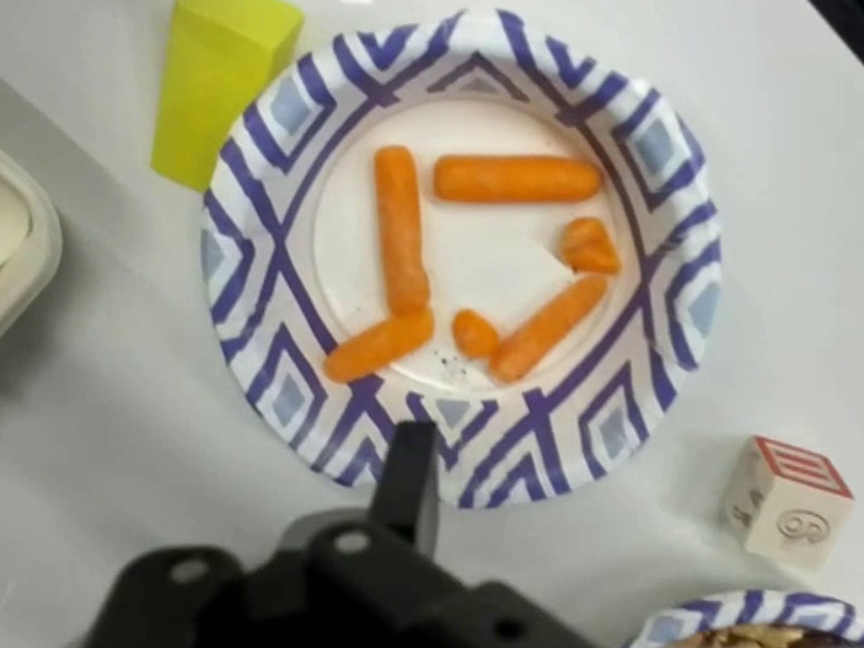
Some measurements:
Operator: Hey, how wide's the letter block near [789, 505]?
Robot: 3.9 centimetres.
Operator: Estimate how far the letter block near [789, 505] lies from the purple-and-white patterned paper dish near [679, 210] in the physical scene.
Robot: 11.1 centimetres.
Operator: Could you estimate how far the purple-and-white patterned paper dish is from the camera?
Robot: 25.2 centimetres.
Operator: Tell me how far into the scene the yellow block near [223, 73] sits, measured from the camera.
Robot: 25.9 centimetres.
